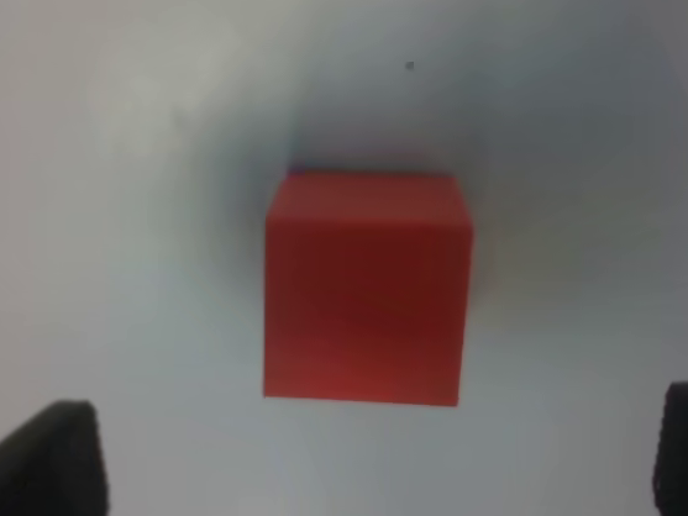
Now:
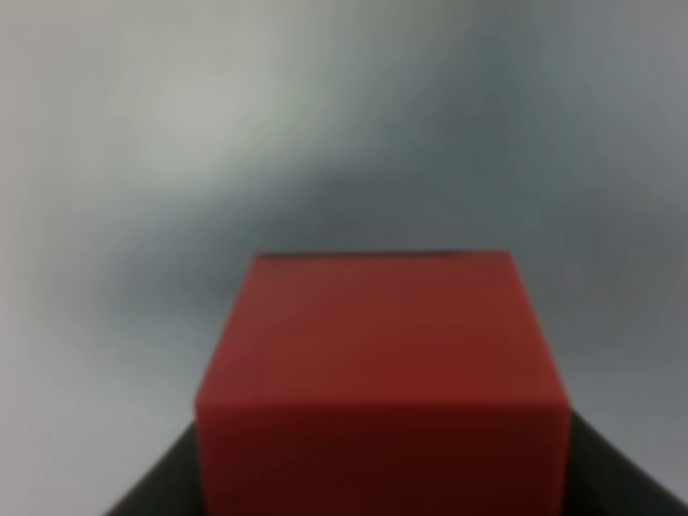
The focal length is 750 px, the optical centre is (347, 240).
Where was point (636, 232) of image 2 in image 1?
out of view
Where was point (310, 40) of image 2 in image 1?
out of view
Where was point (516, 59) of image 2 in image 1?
out of view
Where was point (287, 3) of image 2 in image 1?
out of view
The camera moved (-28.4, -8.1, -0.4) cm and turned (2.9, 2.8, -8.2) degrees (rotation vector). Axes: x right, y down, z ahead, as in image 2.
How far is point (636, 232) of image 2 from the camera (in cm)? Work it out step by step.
Match in image 1: out of view, so can't triangulate
Estimated depth ≈ 14.8 cm
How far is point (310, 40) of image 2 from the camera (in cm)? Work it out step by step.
Match in image 1: out of view, so can't triangulate
Estimated depth ≈ 13.9 cm
